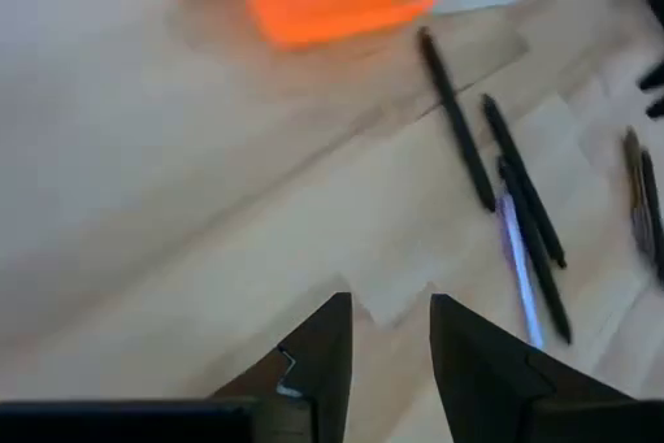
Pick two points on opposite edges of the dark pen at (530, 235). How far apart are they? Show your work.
True span ≈ 14.6 cm
Opposite edges: (502, 156), (568, 342)
Span in pixels = √((568 − 502)² + (342 − 156)²) = 197 px
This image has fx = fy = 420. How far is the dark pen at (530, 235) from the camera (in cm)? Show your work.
Distance = focal length × true span / span in pixels = 420 × 14.6 / 197 = 31.1 cm
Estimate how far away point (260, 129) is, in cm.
24.9
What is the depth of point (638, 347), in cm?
34.0
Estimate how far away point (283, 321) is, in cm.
22.7
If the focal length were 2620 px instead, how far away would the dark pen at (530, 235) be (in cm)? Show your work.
Distance = focal length × true span / span in pixels = 2620 × 14.6 / 197 = 194.2 cm
